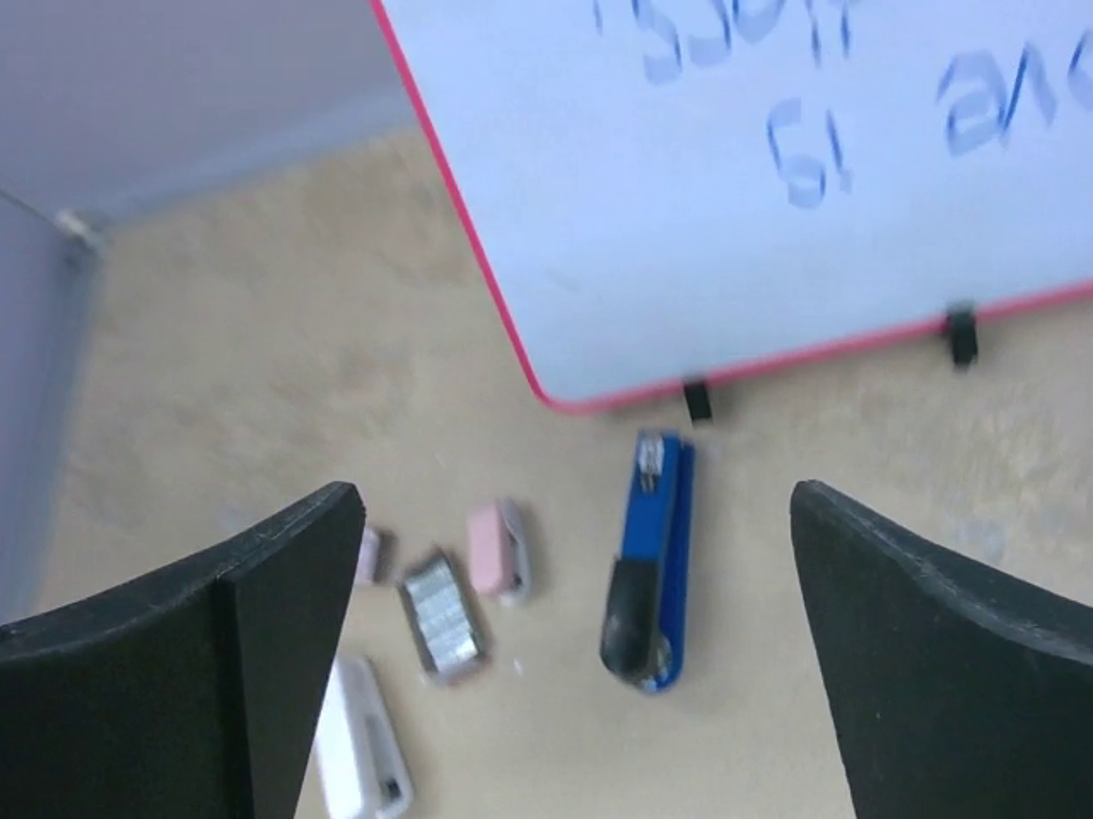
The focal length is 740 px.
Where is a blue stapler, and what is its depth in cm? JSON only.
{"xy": [641, 644], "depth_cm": 39.0}
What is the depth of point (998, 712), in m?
0.076
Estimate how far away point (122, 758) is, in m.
0.072
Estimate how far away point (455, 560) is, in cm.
51.0
